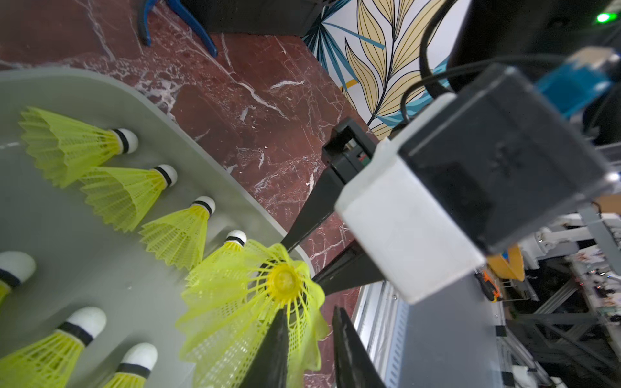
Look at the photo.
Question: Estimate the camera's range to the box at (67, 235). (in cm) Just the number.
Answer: 20.3

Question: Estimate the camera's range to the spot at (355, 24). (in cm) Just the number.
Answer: 59.5

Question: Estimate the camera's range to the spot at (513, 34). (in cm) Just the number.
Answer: 9.3

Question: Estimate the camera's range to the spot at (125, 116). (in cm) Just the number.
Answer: 24.6

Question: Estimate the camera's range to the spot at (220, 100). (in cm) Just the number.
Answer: 37.2

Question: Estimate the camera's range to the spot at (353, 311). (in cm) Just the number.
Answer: 37.6

